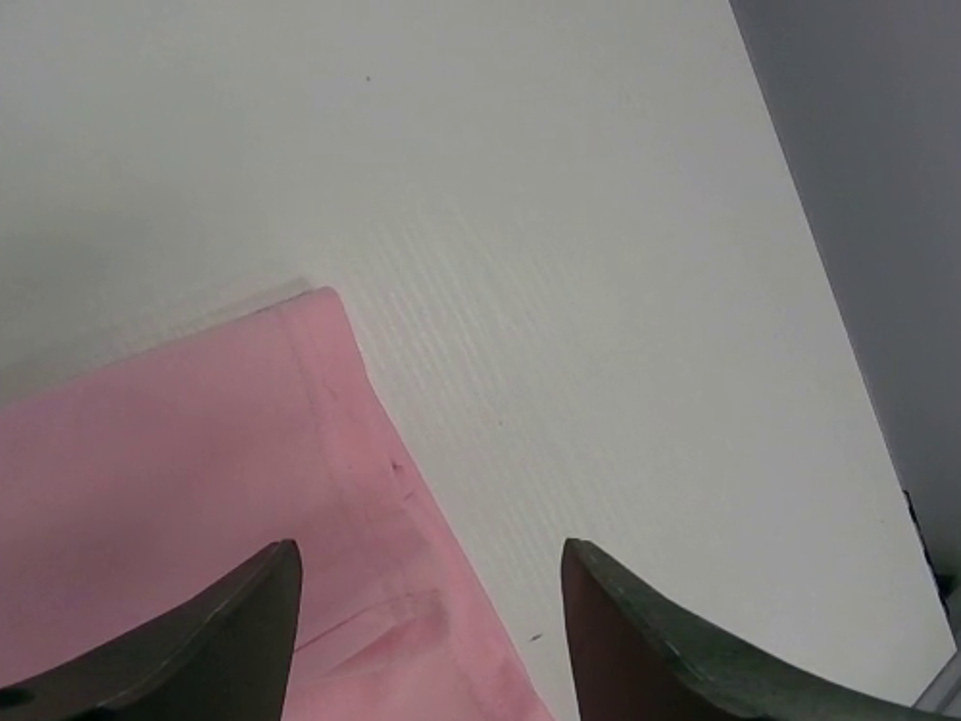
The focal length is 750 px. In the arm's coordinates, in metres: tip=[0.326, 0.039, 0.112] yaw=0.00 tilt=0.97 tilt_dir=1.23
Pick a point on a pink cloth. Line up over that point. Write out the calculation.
Pink cloth: at (12, 543)
Spot straight below the gripper: (296, 530)
Gap right in the picture ≈ -0.079 m
Gap up in the picture ≈ -0.001 m
Picture right, in the arm's axes = (cos(yaw), sin(yaw)) = (cos(0.00), sin(0.00)) = (1.000, 0.000)
Picture up, in the arm's axes = (-sin(yaw), cos(yaw)) = (0.000, 1.000)
Move = gap right * picture right + gap up * picture up = -0.079 * (1.000, 0.000) + (-0.001) * (0.000, 1.000) = (-0.079, -0.001) m
Goal = tip + move = (0.326, 0.039) + (-0.079, -0.001) = (0.247, 0.038) m
Length of the move = sqrt((-0.079)^2 + (-0.001)^2) = 0.079 m
Lined up before moving (within 0.02 m)? 0.079 >= 0.02, so no
